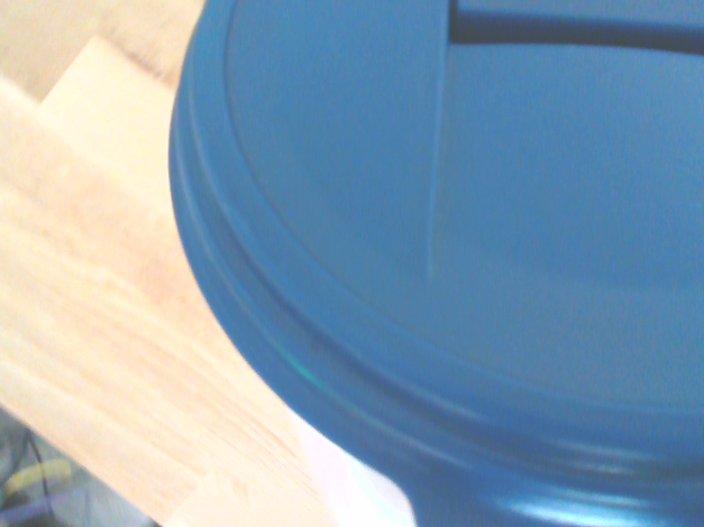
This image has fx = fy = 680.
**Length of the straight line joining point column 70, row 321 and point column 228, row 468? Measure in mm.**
Roughly 123 millimetres.

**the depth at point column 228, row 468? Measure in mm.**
393 millimetres from the camera.

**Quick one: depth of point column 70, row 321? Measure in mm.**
About 389 millimetres from the camera.

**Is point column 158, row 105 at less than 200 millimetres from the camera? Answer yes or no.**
No

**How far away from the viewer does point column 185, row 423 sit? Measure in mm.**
Its depth is about 391 millimetres.

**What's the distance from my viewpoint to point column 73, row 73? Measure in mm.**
It's about 381 millimetres away.

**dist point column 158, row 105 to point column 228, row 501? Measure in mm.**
~228 millimetres

